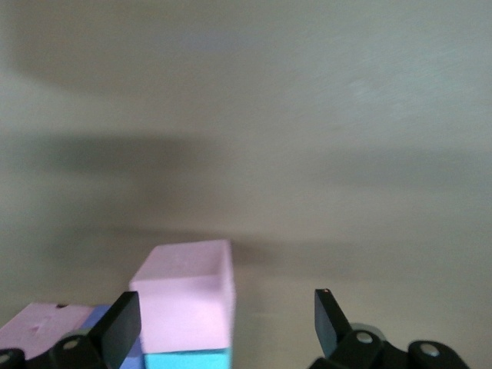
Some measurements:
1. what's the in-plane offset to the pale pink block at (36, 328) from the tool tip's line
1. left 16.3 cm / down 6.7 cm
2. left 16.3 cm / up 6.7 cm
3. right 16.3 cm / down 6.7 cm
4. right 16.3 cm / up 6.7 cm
1. left 16.3 cm / down 6.7 cm
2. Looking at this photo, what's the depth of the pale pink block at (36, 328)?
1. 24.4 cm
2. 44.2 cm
1. 24.4 cm
